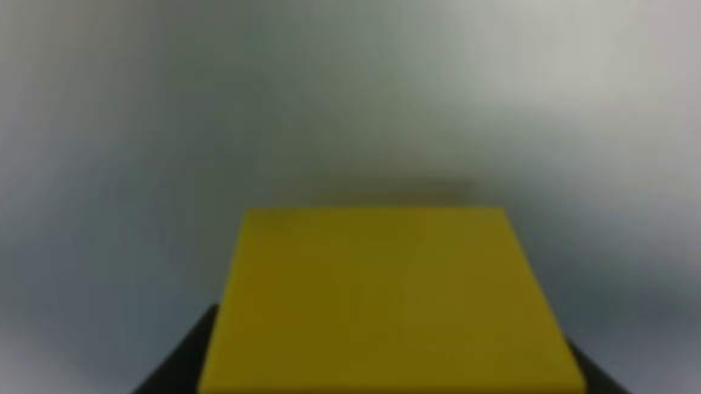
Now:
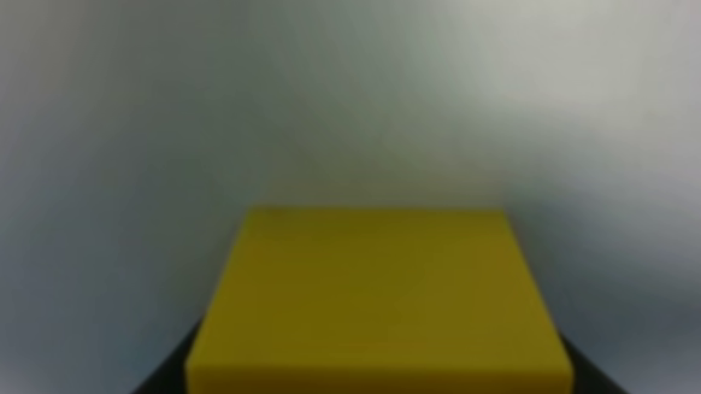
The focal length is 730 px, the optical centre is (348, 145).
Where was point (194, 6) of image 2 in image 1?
[217, 34]
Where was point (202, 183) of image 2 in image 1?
[239, 182]
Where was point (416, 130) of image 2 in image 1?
[413, 118]
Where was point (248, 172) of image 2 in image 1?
[276, 168]
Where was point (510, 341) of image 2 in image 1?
[496, 280]
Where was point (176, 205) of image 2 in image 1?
[219, 202]
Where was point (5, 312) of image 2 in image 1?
[89, 308]
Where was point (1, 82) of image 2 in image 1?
[70, 114]
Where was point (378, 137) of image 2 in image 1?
[382, 128]
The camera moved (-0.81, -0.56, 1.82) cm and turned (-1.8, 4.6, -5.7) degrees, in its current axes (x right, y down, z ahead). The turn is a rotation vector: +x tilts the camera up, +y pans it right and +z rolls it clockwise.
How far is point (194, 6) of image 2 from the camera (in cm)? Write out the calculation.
Match in image 1: (217, 34)
Lens distortion: small
Without the rotation = (217, 34) rotated by (1.8, -4.6, 5.7) degrees = (168, -7)
Shift in x = 168 - 194 = -26 px
Pixels from centre = 168 - 348 = -180 px
Depth = (focal length * move right - pixels from centre * move ahead) / shift = (730 * (-0.81) - (-180) * 1.82) / (-26) = (-591.3 - (-327.6)) / (-26) = -263.7 / (-26) = 10.1 cm
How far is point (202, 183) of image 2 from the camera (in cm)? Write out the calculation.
Match in image 1: (239, 182)
Lens distortion: small
Without the rotation = (239, 182) rotated by (1.8, -4.6, 5.7) degrees = (176, 145)
Shift in y = 145 - 183 = -38 px
Pixels from centre = 145 - 145 = 0 px
Depth = (focal length * move down - pixels from centre * move ahead) / shift = (730 * (-0.56) - 0 * 1.82) / (-38) = (-408.8 - 0) / (-38) = -408.8 / (-38) = 10.8 cm
